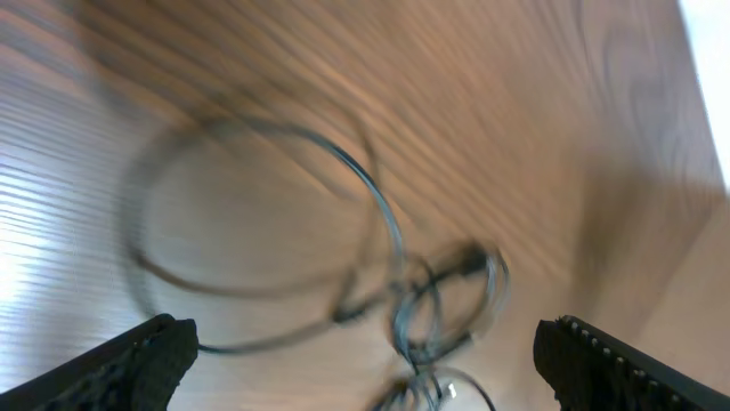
Prompt: Is it the case that the spot at 153,59 lies farther from the camera than the spot at 475,176?
Response: no

Prompt: Is it the case that the spot at 40,162 lies farther from the camera than the spot at 484,361?
Response: no

Prompt: Is it the case that the spot at 513,43 lies farther from the camera than the spot at 658,73?
Response: no

Prompt: Length of the straight line joining the spot at 153,59 and the spot at 484,361 (centimeters)?
Response: about 47.8 centimetres

Prompt: What is the distance between the camera and the spot at 104,133 (centimeters)?
Response: about 16.7 centimetres

Prompt: Next, the distance between the spot at 513,43 and the spot at 40,162. Measure in centimeters.
Response: about 31.3 centimetres

